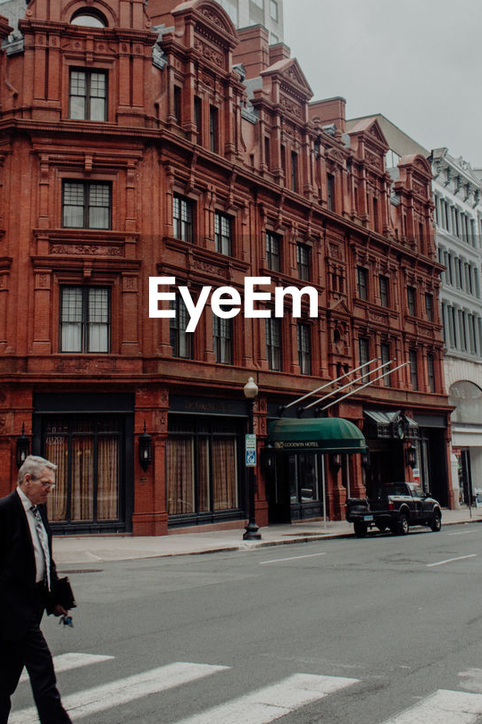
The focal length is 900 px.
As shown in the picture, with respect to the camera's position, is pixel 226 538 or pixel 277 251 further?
pixel 277 251

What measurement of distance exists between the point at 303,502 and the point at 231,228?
1147cm

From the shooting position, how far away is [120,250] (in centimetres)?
2855

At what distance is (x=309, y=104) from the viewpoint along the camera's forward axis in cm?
4676

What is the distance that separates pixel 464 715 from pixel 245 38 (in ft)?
122

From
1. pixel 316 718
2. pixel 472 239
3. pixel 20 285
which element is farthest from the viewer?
pixel 472 239

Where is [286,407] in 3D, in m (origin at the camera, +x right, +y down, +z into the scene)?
(1.81, 1.78, 35.77)

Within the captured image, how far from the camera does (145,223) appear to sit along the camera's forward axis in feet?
94.6

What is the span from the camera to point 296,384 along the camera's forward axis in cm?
3672

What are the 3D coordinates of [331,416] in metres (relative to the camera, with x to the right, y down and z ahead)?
(3.85, 2.29, 38.61)

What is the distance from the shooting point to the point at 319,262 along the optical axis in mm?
39749

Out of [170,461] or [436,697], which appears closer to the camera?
[436,697]

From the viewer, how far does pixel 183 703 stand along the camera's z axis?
7459 mm

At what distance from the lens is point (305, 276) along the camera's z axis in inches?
1541

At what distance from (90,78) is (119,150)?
9.23 ft

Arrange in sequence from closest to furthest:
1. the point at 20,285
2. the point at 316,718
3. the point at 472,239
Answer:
the point at 316,718 < the point at 20,285 < the point at 472,239

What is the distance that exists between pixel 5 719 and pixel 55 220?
23.6 metres

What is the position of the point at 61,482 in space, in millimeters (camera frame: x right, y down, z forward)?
(-5426, 3614, 27296)

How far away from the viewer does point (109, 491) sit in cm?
2792

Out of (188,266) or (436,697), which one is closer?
(436,697)

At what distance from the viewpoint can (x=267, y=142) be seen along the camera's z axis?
3684 cm

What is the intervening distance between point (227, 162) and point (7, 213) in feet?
28.8

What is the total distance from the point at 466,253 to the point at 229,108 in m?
29.7
